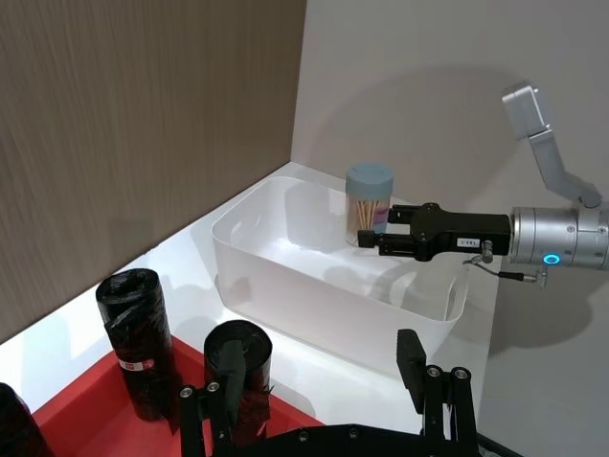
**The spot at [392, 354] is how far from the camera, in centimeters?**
41.1

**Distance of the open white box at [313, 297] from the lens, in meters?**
0.413

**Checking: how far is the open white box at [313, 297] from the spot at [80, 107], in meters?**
0.326

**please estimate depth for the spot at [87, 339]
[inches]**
17.5

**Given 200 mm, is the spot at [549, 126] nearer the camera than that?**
no

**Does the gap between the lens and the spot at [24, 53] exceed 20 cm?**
yes

